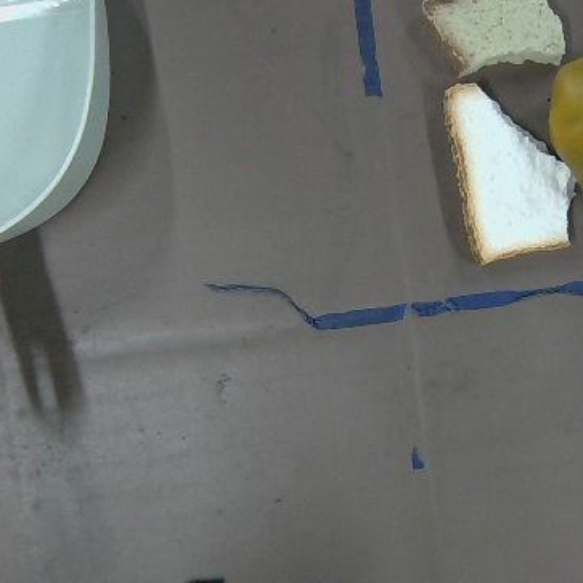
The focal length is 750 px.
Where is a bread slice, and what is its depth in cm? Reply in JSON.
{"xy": [516, 188], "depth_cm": 45.3}
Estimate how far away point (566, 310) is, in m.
0.476
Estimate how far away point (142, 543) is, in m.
0.476
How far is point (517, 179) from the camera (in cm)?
45.3
